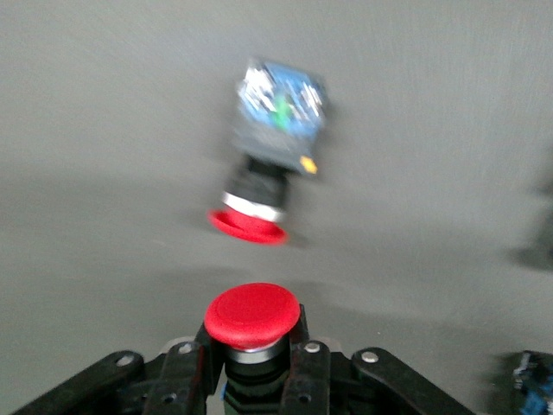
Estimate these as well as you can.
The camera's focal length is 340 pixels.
**Question:** Is the distance from the camera to pixel (473, 162) smaller than the distance from the camera to pixel (249, 301)?
(A) No (B) Yes
**Answer:** A

**Question:** Say the depth of pixel (346, 45).
(A) 16 centimeters (B) 4 centimeters (C) 8 centimeters
**Answer:** A

**Question:** What's the range from the camera to pixel (156, 187)?
(A) 19 centimeters (B) 4 centimeters (C) 40 centimeters (D) 8 centimeters
**Answer:** A

**Question:** Quick one: depth of pixel (112, 28)?
(A) 17 centimeters (B) 27 centimeters
**Answer:** A

